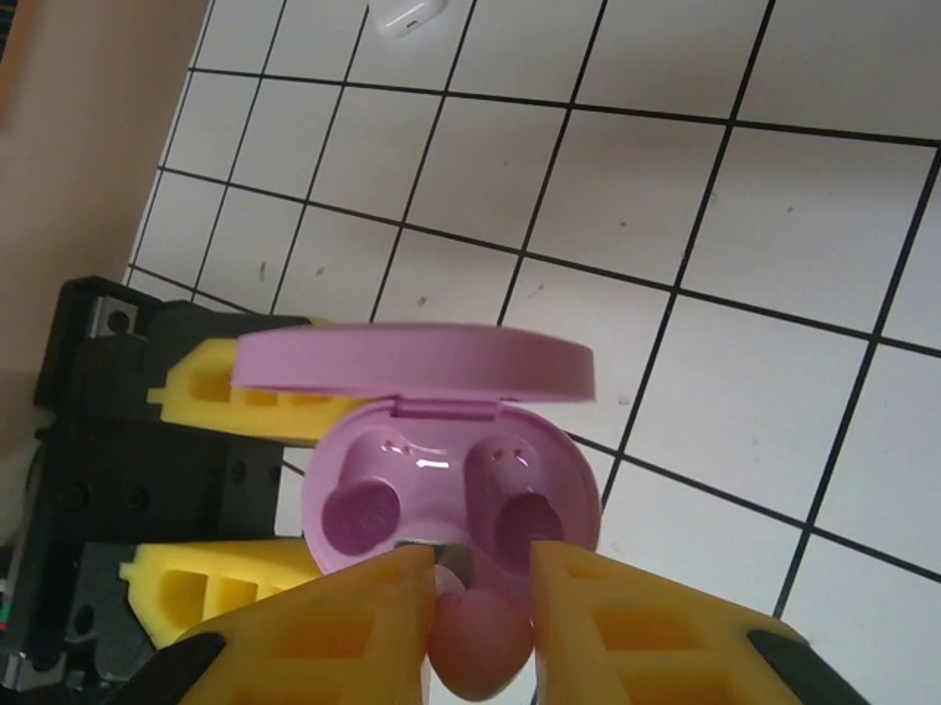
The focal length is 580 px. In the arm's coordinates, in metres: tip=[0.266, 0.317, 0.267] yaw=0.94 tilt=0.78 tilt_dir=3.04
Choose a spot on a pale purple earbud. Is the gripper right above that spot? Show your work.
Pale purple earbud: at (478, 639)
Going straight down, the gripper lands at: (482, 572)
Offset right in the image ≈ 0.005 m
Offset up in the image ≈ -0.006 m
Image right, in the arm's axes = (cos(yaw), sin(yaw)) = (cos(0.94), sin(0.94)) = (0.590, 0.808)
Image up, in the arm's axes = (-sin(yaw), cos(yaw)) = (-0.808, 0.590)
Move = offset right × image right + offset up × image up = 0.005 × (0.590, 0.808) + (-0.006) × (-0.808, 0.590) = (0.008, 0.001) m
Target = tip + move = (0.266, 0.317) + (0.008, 0.001) = (0.274, 0.318) m
Length of the move = √(0.008² + 0.001²) = 0.008 m
Lined up (within 0.02 m)? 0.008 < 0.02, so yes
